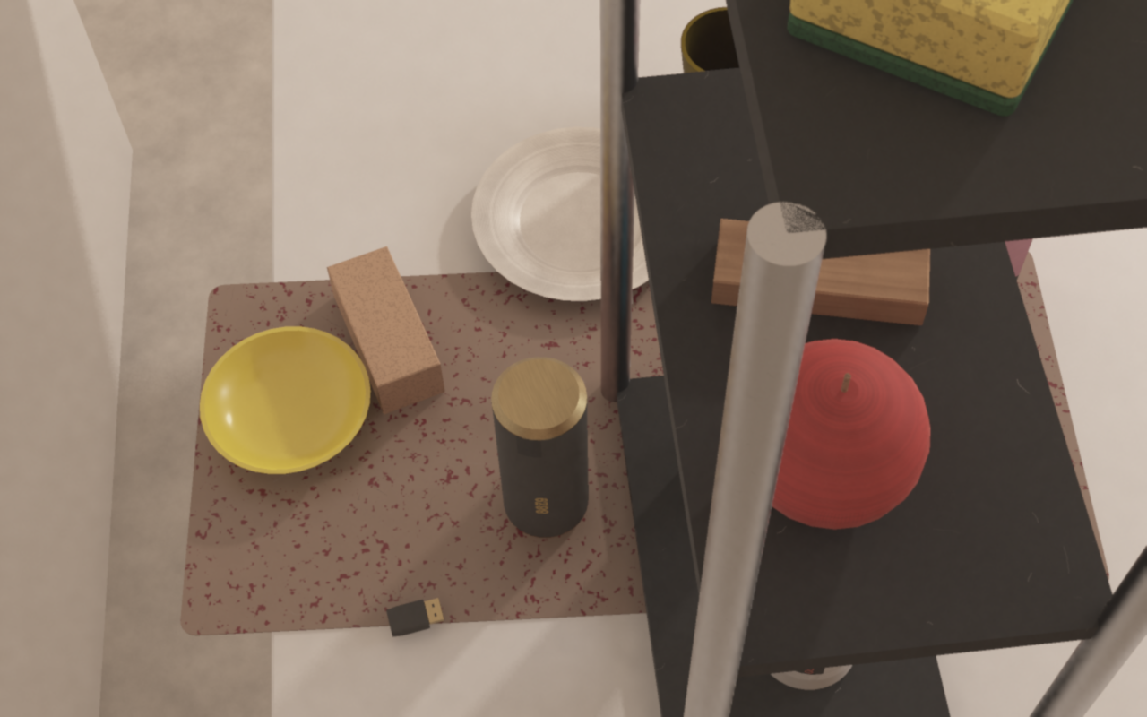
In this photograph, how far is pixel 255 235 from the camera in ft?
6.163

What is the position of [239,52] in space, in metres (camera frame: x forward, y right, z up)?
(2.028, -0.423, 0.388)

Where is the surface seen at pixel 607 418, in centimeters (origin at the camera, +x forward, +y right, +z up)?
(102.9, 2.2, -3.8)

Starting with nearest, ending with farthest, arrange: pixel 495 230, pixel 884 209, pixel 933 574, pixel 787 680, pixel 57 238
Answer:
pixel 884 209
pixel 933 574
pixel 787 680
pixel 495 230
pixel 57 238

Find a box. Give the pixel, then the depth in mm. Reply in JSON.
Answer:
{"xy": [386, 330], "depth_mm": 1024}

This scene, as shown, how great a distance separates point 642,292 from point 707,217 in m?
0.342

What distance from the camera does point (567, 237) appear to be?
3.608 ft

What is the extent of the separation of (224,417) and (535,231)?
0.809ft

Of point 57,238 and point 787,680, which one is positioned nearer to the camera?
point 787,680

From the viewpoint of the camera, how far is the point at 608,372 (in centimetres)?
100.5

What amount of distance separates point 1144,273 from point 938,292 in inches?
16.97

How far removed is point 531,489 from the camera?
3.042 feet

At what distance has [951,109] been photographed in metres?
0.398

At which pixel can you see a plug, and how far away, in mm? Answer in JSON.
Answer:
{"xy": [414, 617], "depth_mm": 951}

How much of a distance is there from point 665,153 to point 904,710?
365 millimetres

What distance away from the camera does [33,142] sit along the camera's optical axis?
5.023ft

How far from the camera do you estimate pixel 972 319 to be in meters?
0.708

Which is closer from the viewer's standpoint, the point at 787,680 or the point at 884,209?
the point at 884,209

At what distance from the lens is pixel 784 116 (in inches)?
15.65
